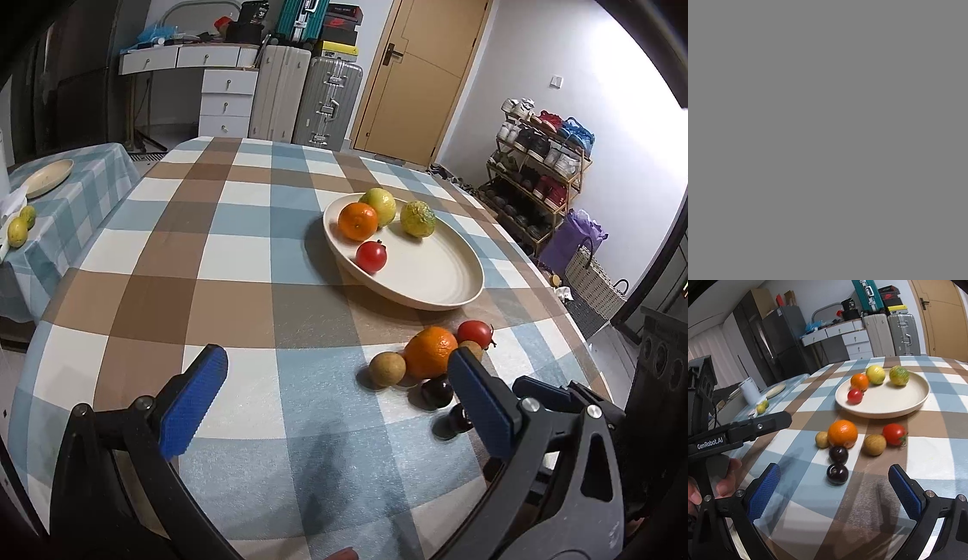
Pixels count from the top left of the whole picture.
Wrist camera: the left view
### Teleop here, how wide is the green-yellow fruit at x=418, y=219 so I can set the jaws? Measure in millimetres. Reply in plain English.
That'd be about 48 mm.

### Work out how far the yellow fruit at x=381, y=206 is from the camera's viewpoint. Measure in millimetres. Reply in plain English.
Maybe 302 mm.

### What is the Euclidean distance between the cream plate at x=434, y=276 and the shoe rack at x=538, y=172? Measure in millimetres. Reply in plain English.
About 1794 mm apart.

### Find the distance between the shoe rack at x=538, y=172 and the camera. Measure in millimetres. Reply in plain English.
It's roughly 1347 mm from the lens.

